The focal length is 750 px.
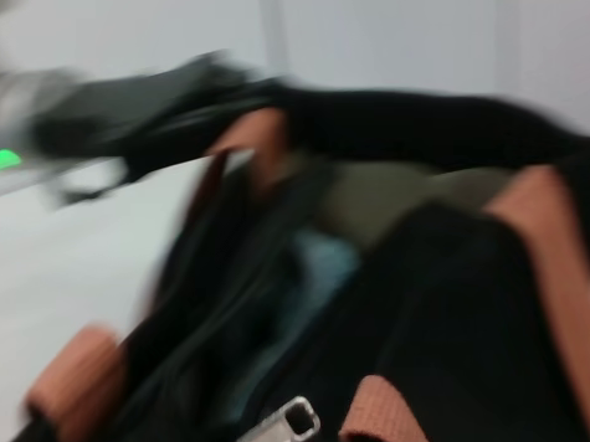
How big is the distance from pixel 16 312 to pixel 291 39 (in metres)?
0.452

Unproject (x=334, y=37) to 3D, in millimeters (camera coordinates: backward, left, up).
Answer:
(-808, -43, 198)

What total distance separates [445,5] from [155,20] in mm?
383

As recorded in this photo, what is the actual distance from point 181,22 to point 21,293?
41.7 centimetres

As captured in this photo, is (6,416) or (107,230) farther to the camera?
(107,230)

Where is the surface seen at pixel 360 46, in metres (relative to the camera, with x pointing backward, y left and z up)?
(-0.774, -0.068, 0.180)

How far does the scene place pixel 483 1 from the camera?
0.620 meters

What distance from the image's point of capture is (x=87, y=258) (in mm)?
678

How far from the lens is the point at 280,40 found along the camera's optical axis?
2.959ft

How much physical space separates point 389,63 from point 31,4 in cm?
39.7

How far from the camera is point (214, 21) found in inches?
36.52

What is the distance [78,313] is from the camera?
0.596 metres

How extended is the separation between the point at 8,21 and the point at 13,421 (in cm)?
49.0

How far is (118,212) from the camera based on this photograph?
0.758 metres

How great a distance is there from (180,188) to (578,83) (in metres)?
0.405

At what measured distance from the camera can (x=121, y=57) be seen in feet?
2.904

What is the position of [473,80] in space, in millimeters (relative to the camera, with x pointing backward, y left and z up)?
(-658, -154, 122)

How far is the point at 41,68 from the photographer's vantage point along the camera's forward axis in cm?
84.2

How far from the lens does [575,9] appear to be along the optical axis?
55.0cm

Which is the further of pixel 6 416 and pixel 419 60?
pixel 419 60
